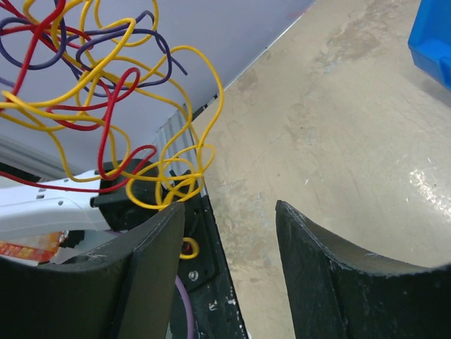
forward distance from the fingertips along the approach axis to the blue bin at (430, 40) = 16.7 centimeters
side shift to align with the blue bin at (430, 40) = Right 18.0 centimeters
